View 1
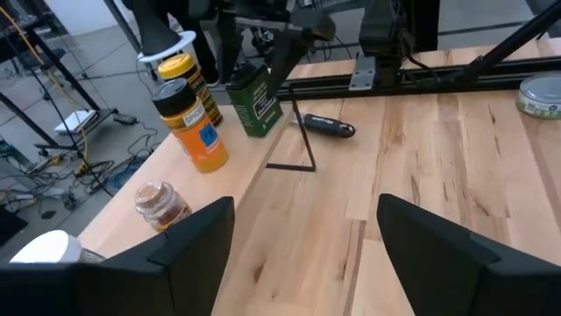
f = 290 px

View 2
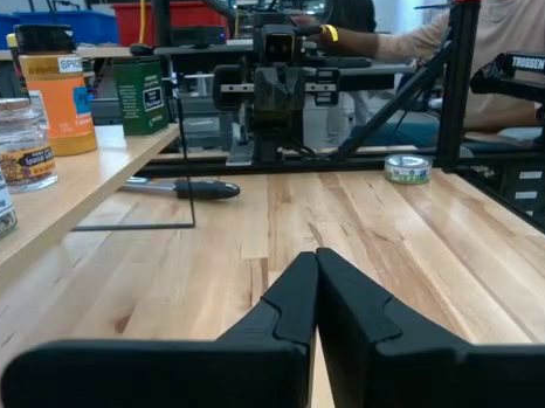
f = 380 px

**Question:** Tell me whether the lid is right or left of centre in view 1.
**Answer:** Left

